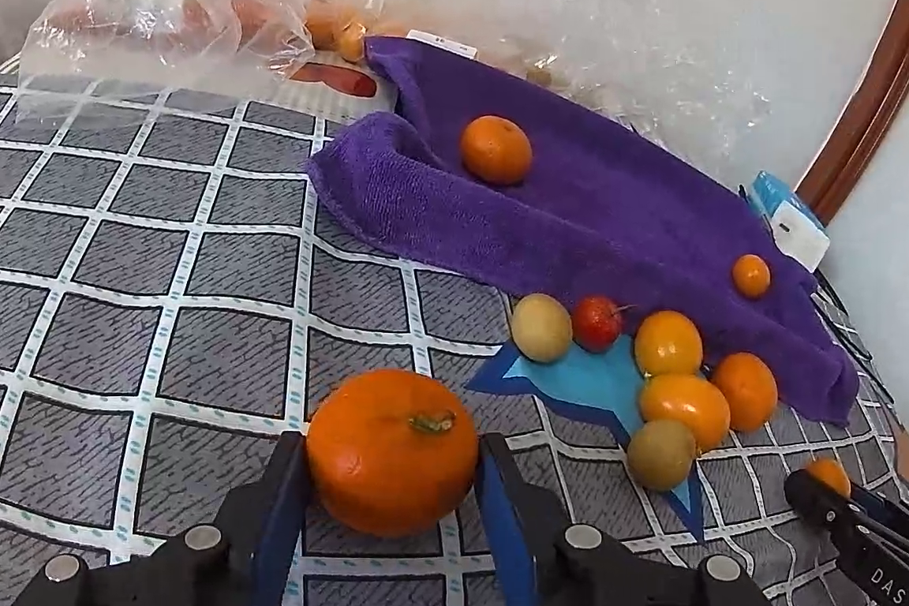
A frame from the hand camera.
* **farther from lens, the stemmed orange located at <394, 450> or the grey checked cloth located at <69, 279>:** The grey checked cloth.
* **the stemmed orange located at <394, 450> aperture needed:** 38mm.
* **the purple towel located at <597, 216> camera distance:** 275mm.
